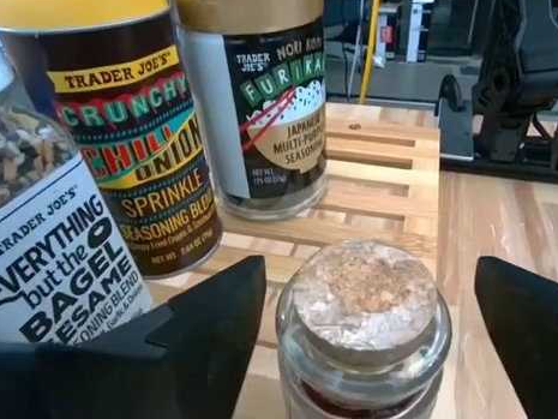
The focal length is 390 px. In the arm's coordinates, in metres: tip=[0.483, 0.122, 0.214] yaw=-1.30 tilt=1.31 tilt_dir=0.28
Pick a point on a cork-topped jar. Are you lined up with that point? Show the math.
Cork-topped jar: pixel (361, 286)
Where the gripper would land if lowered straight down: (359, 361)
Gap right in the image ≈ -0.002 m
Gap up in the image ≈ -0.019 m, ignoring height (the point only appears above the landing spot because of the viewpoint)
Image right, in the arm's axes = (cos(yaw), sin(yaw)) = (cos(-1.30), sin(-1.30)) = (0.267, -0.964)
Image up, in the arm's axes = (-sin(yaw), cos(yaw)) = (0.964, 0.267)
Move = gap right × image right + gap up × image up = -0.002 × (0.267, -0.964) + (-0.019) × (0.964, 0.267) = (-0.019, -0.003) m
New position = tip + move = (0.483, 0.122) + (-0.019, -0.003) = (0.464, 0.119) m
Length of the move = √((-0.019)² + (-0.003)²) = 0.019 m
Lined up (within 0.02 m)? 0.019 < 0.02, so yes
